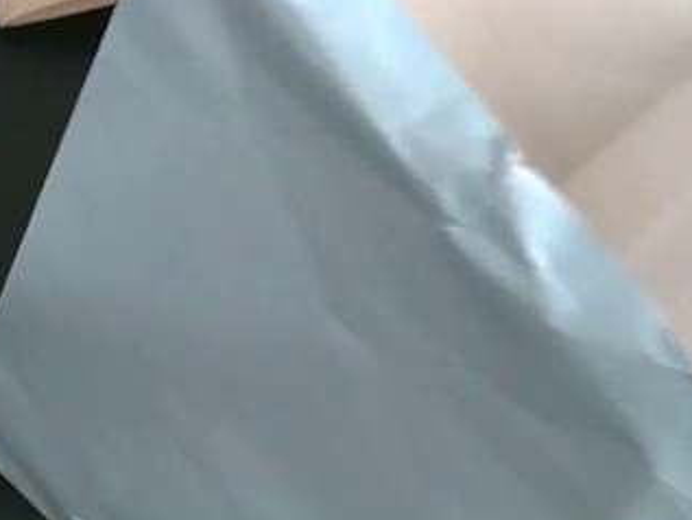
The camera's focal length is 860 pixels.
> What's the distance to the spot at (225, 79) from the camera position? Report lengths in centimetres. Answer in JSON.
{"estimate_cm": 12.0}
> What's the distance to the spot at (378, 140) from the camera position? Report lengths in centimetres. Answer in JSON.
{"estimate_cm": 10.8}
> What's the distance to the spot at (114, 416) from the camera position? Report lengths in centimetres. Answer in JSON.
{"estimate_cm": 20.5}
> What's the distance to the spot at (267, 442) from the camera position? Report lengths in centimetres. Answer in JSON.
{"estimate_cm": 16.9}
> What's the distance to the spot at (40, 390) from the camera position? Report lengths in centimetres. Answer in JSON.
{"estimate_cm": 22.6}
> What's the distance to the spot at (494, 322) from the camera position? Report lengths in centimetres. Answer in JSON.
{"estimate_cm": 11.3}
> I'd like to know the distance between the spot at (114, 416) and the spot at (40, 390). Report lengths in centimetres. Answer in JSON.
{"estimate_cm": 3.4}
